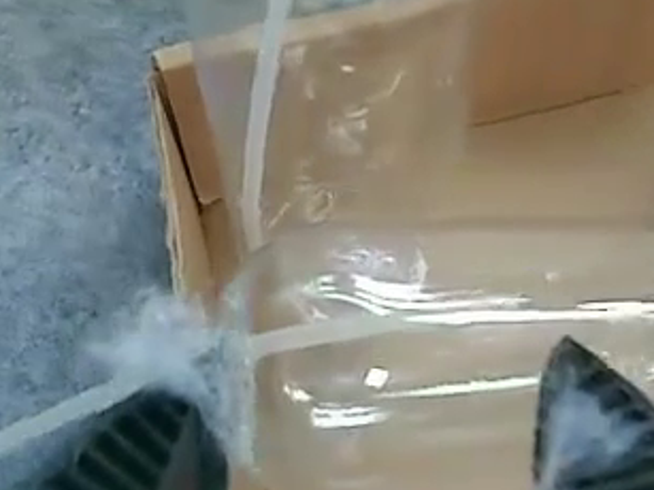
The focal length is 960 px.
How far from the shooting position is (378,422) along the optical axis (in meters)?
0.175

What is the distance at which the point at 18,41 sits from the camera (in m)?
0.231

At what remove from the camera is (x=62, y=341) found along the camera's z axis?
191 mm

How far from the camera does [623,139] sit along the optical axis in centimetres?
20.6

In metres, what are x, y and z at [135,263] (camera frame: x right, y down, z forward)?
(-0.040, 0.004, 0.199)

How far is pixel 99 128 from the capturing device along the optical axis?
0.711 ft

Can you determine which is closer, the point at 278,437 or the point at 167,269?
the point at 278,437

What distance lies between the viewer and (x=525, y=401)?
175mm

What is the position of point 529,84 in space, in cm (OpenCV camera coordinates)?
(4.1, -3.3, 20.0)

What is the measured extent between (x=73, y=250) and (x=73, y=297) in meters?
0.011

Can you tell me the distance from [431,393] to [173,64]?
0.075 metres

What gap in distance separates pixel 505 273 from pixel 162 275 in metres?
0.069

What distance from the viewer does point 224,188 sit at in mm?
192

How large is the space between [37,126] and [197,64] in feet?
0.216

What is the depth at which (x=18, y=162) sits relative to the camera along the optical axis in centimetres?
21.3

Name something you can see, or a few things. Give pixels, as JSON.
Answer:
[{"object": "capped bottle", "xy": [546, 318]}]
